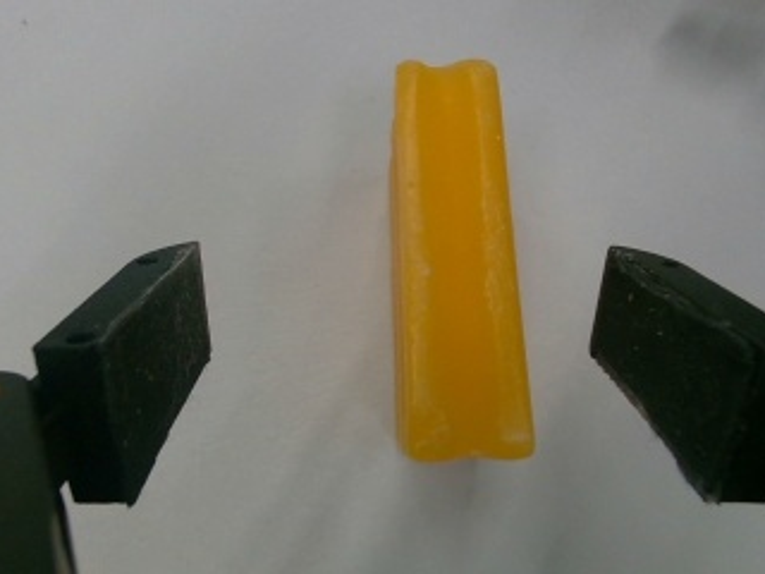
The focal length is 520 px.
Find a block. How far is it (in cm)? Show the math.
Position in the image: (460, 254)
Opposite edges: (446, 65), (467, 457)
Apparent span = sqrt((467 - 446)**2 + (457 - 65)**2) = 393 px
Actual span ~ 10.6 cm
Depth = focal length * actual span / apparent span = 520 * 10.6 / 393 = 14.0 cm
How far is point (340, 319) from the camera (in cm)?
19.7
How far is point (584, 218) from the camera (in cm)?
20.6
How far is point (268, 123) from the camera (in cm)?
21.8
